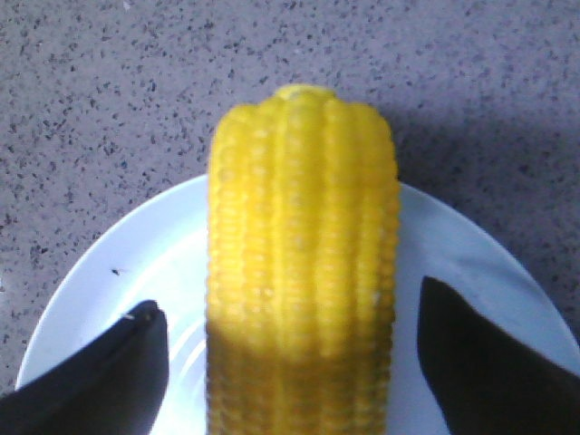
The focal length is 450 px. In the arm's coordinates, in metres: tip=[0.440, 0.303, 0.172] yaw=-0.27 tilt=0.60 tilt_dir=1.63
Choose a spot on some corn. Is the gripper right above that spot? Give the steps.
Corn: pixel (304, 263)
Spot straight below the gripper: (298, 329)
Error right in the picture ≈ 0.006 m
Error up in the picture ≈ 0.016 m
Picture right, in the arm's axes = (cos(yaw), sin(yaw)) = (cos(-0.27), sin(-0.27)) = (0.964, -0.267)
Picture up, in the arm's axes = (-sin(yaw), cos(yaw)) = (0.267, 0.964)
Move = error right × picture right + error up × picture up = 0.006 × (0.964, -0.267) + 0.016 × (0.267, 0.964) = (0.010, 0.014) m
New position = tip + move = (0.440, 0.303) + (0.010, 0.014) = (0.450, 0.317) m
Length of the move = √(0.010² + 0.014²) = 0.017 m
Lined up (within 0.02 m)? 0.017 < 0.02, so yes
